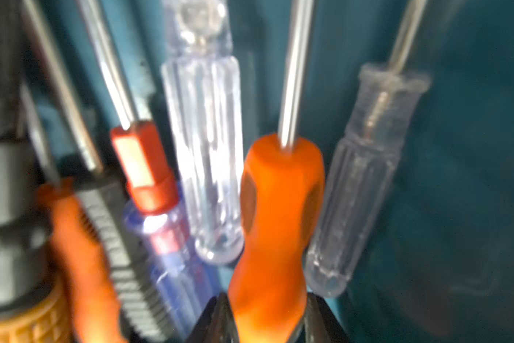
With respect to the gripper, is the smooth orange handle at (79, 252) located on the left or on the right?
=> Left.
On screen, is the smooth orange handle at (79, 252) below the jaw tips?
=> No.
